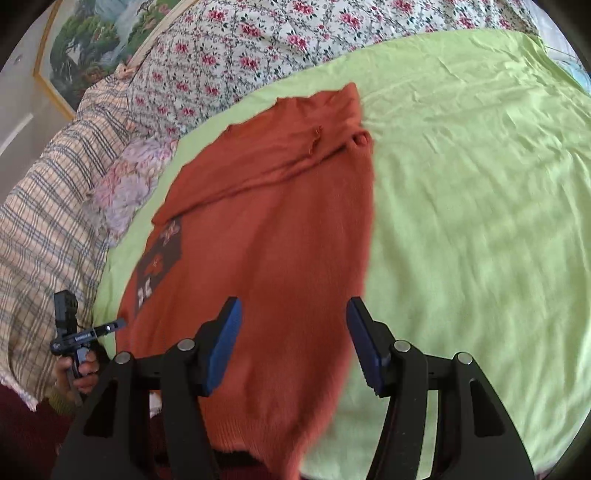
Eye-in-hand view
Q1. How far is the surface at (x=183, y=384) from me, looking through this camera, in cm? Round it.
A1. 5 cm

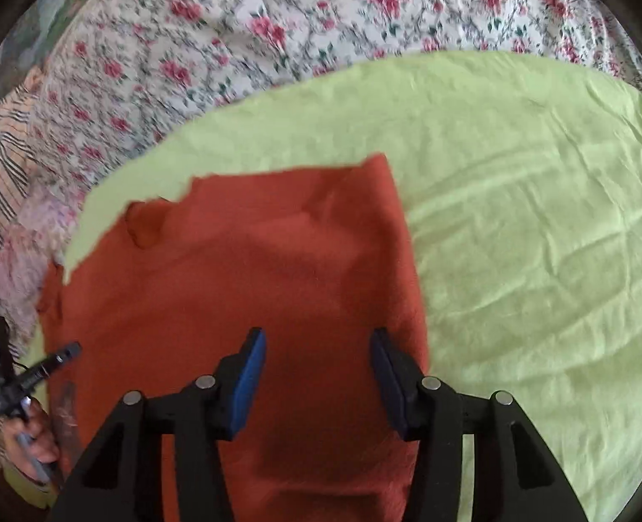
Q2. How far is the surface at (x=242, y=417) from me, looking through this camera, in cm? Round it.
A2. 7 cm

